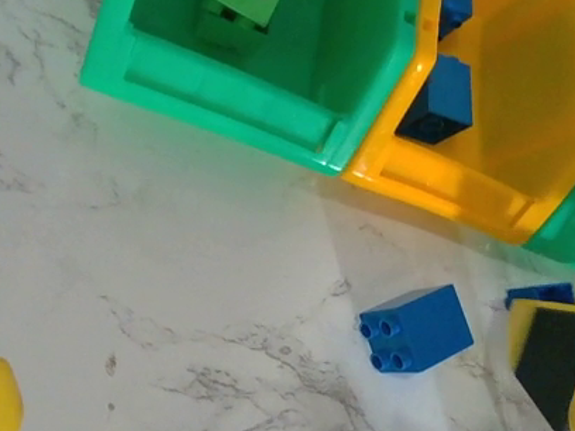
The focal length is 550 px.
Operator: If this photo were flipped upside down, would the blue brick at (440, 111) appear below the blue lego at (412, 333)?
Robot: yes
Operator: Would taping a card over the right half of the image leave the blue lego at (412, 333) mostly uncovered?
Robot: no
